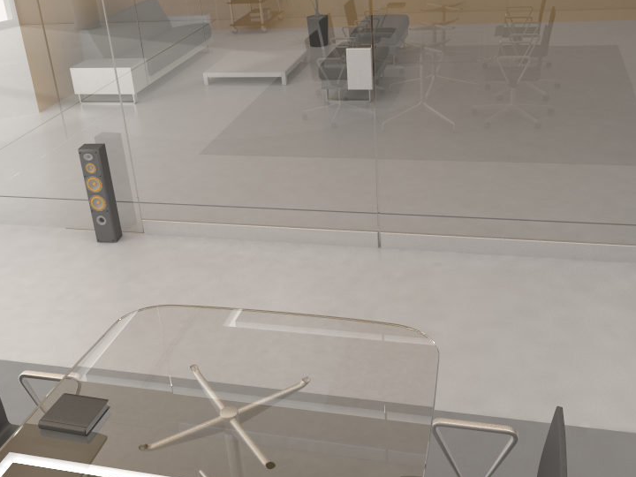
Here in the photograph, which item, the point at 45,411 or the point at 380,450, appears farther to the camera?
the point at 45,411

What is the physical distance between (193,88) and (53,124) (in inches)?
44.5

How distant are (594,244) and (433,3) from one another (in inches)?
68.6

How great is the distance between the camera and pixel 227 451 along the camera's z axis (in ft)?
8.12

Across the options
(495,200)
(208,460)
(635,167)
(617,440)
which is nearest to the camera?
(208,460)

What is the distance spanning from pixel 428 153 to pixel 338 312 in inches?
44.5

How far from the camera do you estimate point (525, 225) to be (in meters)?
4.86

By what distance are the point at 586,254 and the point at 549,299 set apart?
1.75 ft

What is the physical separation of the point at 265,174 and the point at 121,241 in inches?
47.2

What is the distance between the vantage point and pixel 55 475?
2422 millimetres

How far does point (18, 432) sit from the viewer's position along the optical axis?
8.58ft

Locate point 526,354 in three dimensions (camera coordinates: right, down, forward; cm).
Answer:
(106, 59, 405)

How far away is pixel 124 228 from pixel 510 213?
8.84ft

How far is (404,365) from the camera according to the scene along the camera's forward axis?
2.82 metres

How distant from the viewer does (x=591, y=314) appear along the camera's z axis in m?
4.33

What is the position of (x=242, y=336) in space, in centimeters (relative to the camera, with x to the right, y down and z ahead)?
(-29, 38, 305)

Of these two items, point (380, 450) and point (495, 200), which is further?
point (495, 200)

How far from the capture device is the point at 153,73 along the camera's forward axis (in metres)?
5.00

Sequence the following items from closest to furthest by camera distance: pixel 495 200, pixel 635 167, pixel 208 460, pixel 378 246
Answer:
1. pixel 208 460
2. pixel 635 167
3. pixel 495 200
4. pixel 378 246

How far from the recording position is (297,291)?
475 centimetres

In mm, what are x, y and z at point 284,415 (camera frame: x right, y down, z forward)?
(-111, 588, 2615)

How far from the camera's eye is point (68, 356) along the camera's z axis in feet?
14.0

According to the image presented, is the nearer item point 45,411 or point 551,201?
point 45,411
